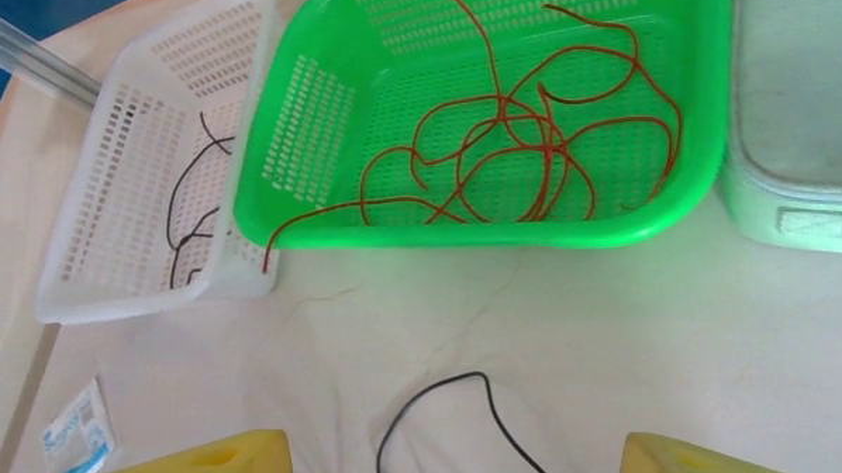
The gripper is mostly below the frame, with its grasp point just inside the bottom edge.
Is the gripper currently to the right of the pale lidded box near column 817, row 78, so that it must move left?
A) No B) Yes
A
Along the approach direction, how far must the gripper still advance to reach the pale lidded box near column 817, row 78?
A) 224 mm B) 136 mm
A
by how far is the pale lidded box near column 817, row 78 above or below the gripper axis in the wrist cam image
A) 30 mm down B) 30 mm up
B
